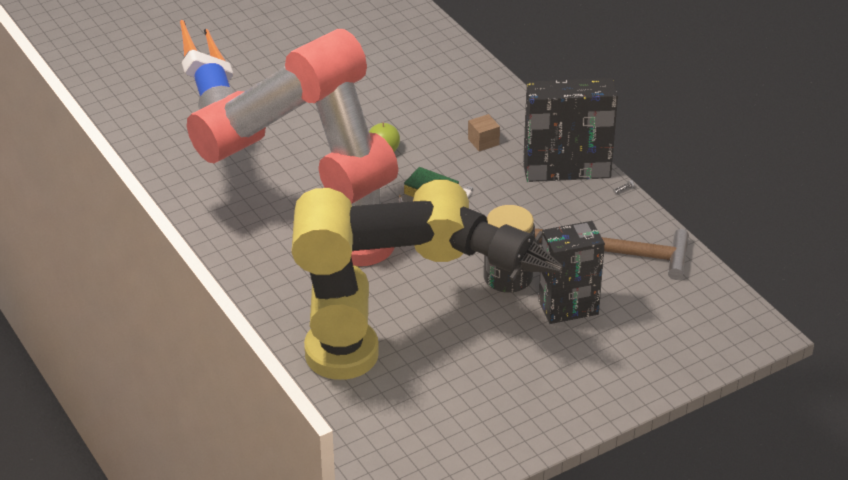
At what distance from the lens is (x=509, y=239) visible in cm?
295.2

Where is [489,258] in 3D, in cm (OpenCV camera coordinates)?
(10.8, 3.0, 297.2)

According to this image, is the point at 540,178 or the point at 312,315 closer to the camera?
the point at 312,315

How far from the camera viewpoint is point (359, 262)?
3.230 metres

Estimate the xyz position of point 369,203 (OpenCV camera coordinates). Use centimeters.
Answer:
(-9.6, -6.4, 318.2)

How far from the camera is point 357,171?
3.116 meters

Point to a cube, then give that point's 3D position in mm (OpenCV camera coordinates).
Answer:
(483, 132), at (114, -206, 3470)

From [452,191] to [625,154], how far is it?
1.758m

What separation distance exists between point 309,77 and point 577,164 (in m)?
0.609

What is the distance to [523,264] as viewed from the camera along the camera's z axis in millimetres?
2954

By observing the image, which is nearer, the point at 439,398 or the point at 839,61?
the point at 439,398

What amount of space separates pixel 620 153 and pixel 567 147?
1369mm

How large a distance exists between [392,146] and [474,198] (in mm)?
197

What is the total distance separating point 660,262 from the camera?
324.8 centimetres

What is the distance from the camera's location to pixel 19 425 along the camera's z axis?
398.3 cm

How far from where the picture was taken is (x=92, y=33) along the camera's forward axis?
380.5 cm

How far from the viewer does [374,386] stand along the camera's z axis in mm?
3011

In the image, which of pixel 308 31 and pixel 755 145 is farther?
pixel 755 145
